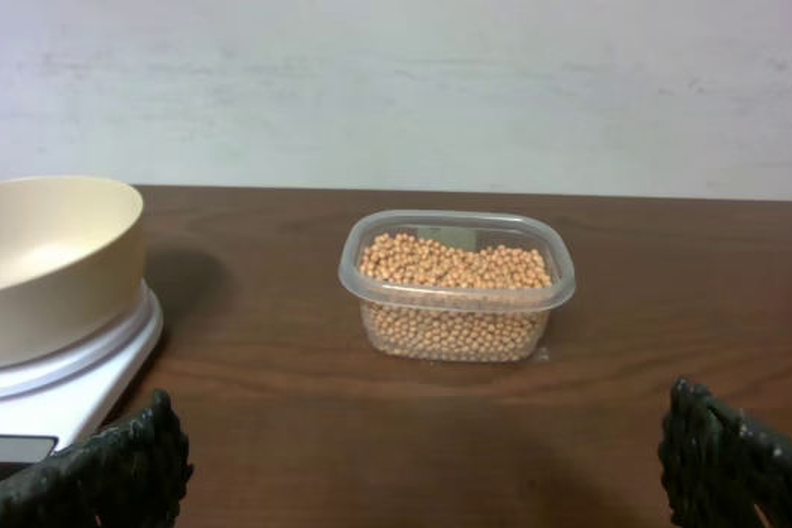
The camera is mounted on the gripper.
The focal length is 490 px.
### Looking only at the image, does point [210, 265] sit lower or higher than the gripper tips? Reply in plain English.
Point [210, 265] is higher in the image.

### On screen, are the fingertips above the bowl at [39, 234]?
No.

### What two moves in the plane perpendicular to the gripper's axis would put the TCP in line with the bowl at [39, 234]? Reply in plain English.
It's 286 mm to the left and 58 mm down in the gripper's frame.

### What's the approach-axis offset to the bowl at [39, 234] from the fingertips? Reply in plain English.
About 269 mm.

